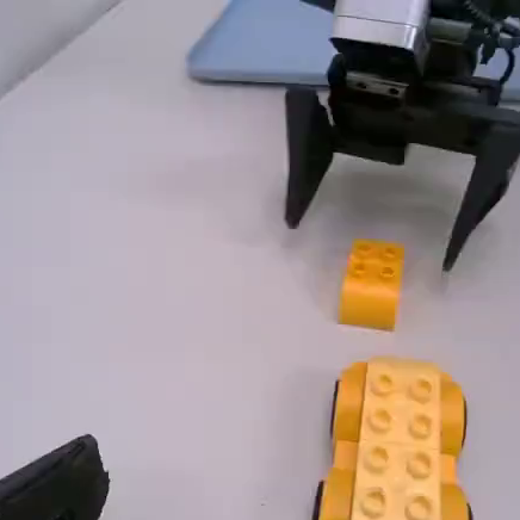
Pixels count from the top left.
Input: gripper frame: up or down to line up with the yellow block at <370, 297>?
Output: down
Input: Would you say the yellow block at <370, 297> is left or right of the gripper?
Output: right
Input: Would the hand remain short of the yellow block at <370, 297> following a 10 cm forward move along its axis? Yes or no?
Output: yes
